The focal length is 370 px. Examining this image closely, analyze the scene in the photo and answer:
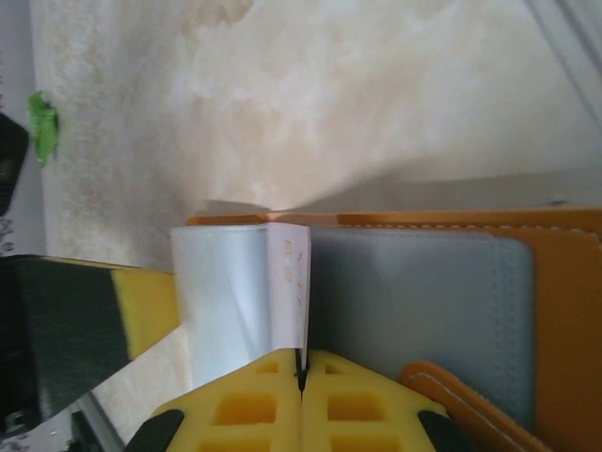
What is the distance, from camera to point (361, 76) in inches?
3.86

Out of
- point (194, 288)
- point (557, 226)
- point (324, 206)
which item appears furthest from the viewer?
point (194, 288)

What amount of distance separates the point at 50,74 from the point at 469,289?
513mm

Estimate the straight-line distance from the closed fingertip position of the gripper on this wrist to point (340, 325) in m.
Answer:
0.014

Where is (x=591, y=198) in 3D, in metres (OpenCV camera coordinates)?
(0.050, -0.006, 0.063)

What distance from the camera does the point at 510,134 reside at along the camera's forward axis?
0.237ft

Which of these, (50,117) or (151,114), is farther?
(50,117)

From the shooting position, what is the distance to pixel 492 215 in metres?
0.071

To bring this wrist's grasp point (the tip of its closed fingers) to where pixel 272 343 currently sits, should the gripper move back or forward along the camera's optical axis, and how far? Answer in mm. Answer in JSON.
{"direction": "forward", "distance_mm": 30}

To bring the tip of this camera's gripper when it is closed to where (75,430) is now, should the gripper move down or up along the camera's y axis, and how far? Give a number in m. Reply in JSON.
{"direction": "down", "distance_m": 0.182}

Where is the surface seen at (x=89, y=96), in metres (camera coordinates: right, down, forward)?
(-0.174, -0.110, 0.301)

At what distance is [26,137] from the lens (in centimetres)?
17.0

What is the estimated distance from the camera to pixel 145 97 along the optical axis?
0.212 m

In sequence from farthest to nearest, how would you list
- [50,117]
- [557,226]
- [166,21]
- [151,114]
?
1. [50,117]
2. [151,114]
3. [166,21]
4. [557,226]

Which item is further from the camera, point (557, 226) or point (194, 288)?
point (194, 288)

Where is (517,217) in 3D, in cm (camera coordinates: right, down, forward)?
(3.9, -0.2, 6.6)

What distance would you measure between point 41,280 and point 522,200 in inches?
5.96

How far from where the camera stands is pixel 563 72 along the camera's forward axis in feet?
0.214

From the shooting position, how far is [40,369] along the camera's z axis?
0.431 ft

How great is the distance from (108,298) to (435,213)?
0.122m

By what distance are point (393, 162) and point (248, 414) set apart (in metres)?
0.066

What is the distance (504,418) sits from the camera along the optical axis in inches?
2.38

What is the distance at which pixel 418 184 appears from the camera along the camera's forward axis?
3.47 inches

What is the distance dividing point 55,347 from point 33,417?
0.085 feet

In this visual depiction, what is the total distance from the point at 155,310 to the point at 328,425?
11.3 cm

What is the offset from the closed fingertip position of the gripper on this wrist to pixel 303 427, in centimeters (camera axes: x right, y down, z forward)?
(0.0, -0.4, -3.4)
